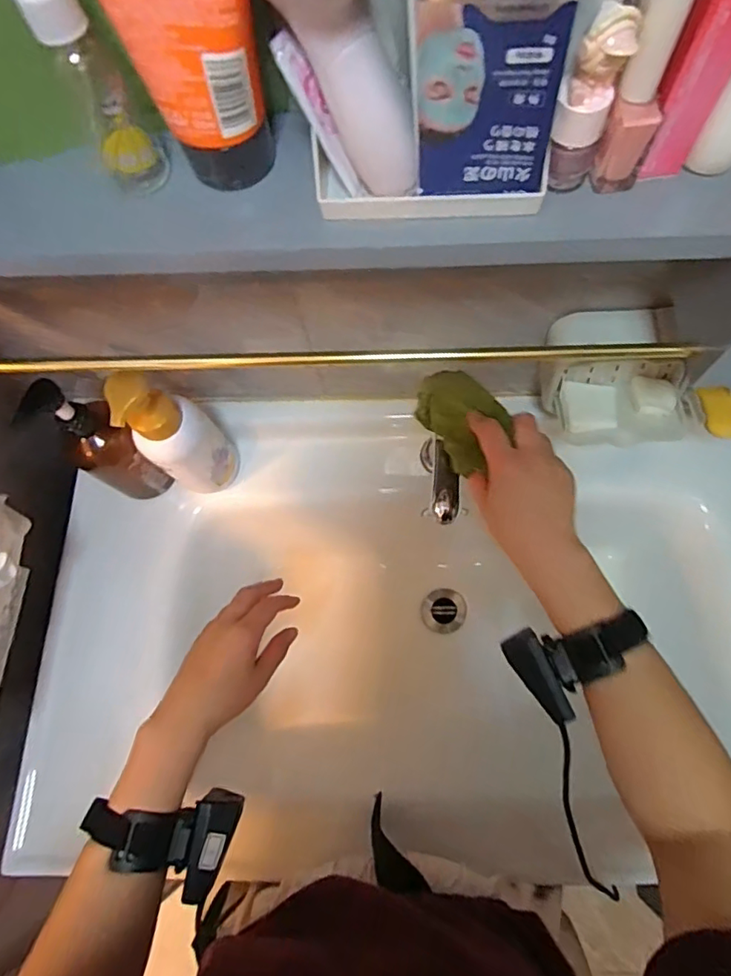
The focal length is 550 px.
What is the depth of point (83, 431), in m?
0.548
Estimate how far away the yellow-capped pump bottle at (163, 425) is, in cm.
58.1
